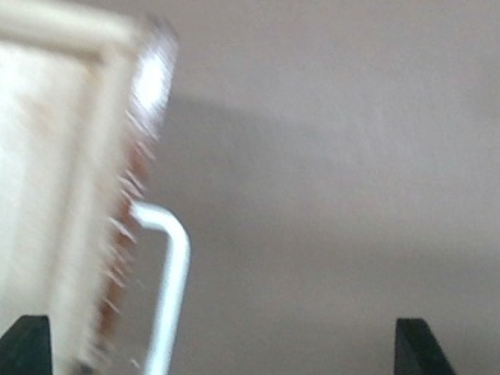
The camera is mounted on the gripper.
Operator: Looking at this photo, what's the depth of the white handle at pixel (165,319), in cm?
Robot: roughly 41.1 cm
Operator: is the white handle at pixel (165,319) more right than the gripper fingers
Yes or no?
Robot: no
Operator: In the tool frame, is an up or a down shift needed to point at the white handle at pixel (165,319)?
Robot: down
